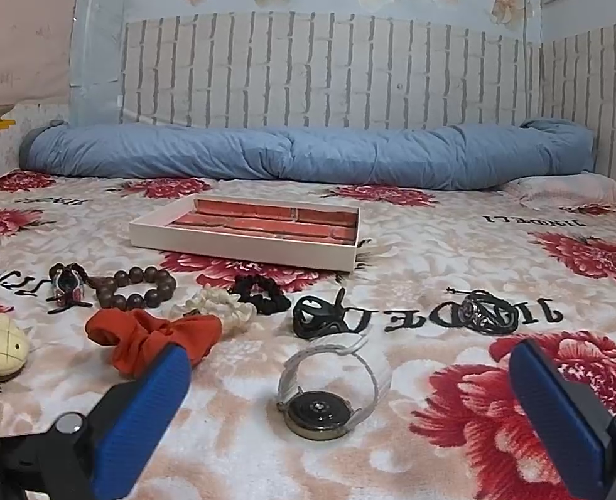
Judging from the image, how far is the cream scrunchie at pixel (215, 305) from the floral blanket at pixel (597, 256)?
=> approximately 63.4 cm
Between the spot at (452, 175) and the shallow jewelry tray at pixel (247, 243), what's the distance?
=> approximately 78.4 cm
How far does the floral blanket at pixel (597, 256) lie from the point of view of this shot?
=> approximately 55.2 cm
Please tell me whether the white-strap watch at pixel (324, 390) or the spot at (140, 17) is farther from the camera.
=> the spot at (140, 17)
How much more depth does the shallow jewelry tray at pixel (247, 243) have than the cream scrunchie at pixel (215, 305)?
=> approximately 14.8 cm
